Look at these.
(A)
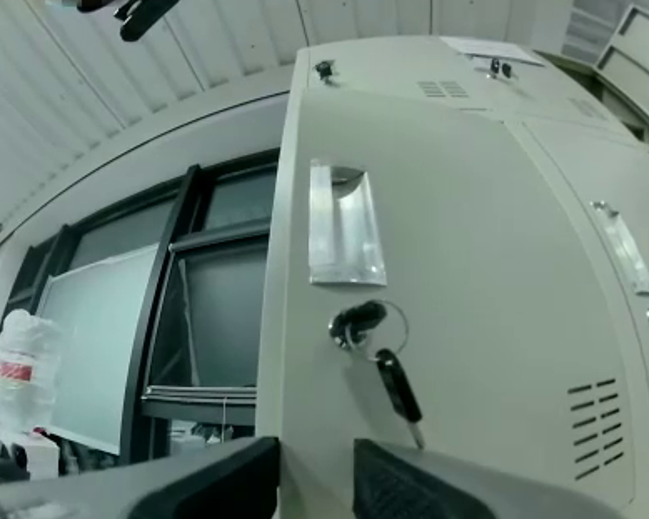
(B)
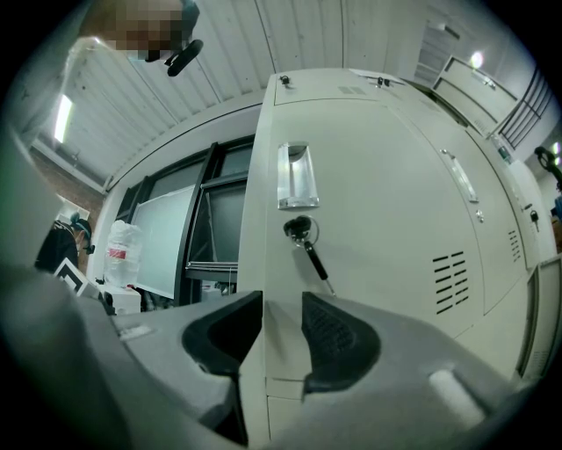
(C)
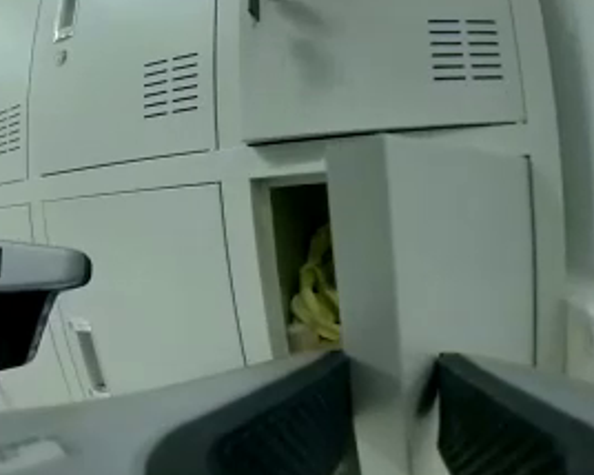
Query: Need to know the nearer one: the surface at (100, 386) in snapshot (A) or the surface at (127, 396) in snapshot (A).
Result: the surface at (127, 396) in snapshot (A)
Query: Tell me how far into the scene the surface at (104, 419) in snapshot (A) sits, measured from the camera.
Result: 90.7 centimetres
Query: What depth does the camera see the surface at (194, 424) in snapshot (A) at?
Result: 95.6 centimetres
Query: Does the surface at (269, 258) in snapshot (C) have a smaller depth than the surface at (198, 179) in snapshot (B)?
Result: yes
